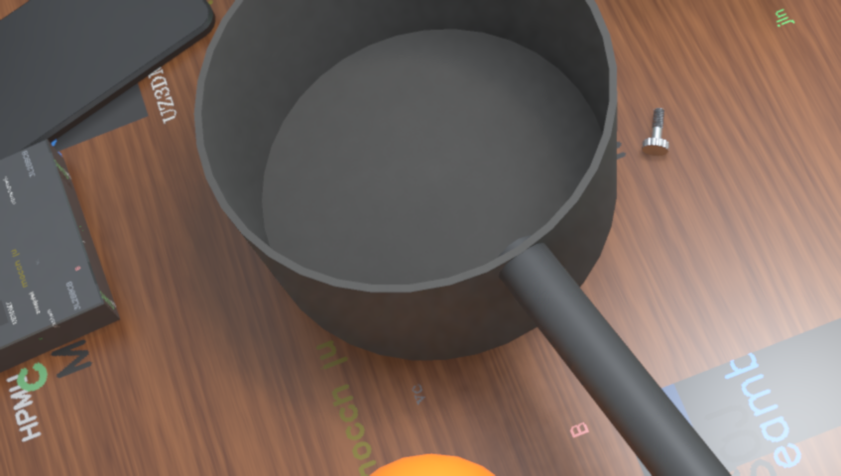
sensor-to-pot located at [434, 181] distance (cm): 68.5
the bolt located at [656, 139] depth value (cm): 66.8
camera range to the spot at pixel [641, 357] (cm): 64.5
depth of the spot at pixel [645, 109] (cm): 68.8
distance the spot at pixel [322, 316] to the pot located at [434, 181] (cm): 8.8
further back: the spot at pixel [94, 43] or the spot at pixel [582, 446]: spot at pixel [94, 43]
